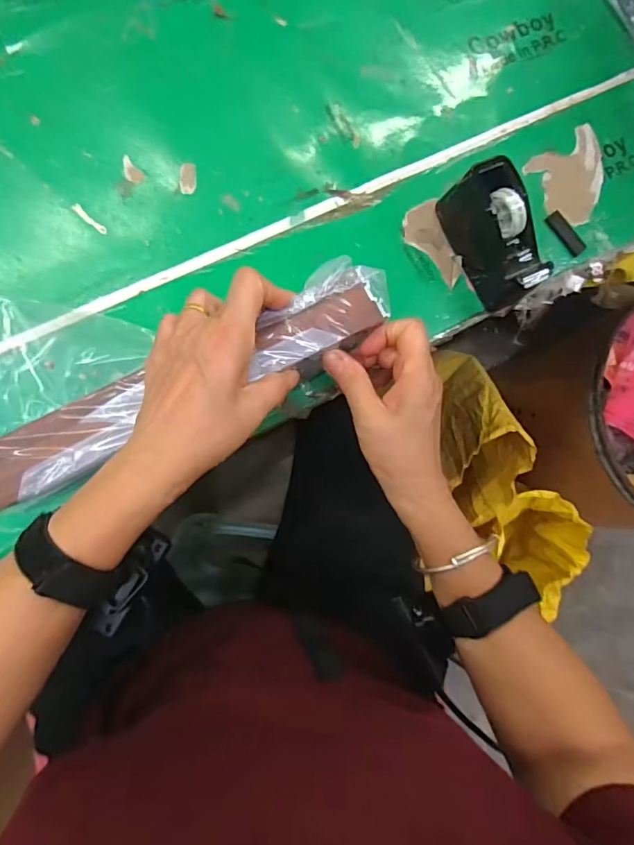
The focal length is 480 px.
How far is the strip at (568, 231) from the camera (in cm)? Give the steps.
Opposite edges: (549, 213), (581, 254)
Real size ≈ 5.0 cm
Size in the image = √((581 - 549)² + (254 - 213)²) = 52 px
Depth = focal length × real size / size in the image = 480 × 5.0 / 52 = 46.2 cm
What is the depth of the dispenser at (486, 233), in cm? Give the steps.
Opposite edges: (466, 172), (523, 296)
Real size ≈ 12.0 cm
Size in the image = √((523 - 466)² + (296 - 172)²) = 136 px
Depth = focal length × real size / size in the image = 480 × 12.0 / 136 = 42.4 cm
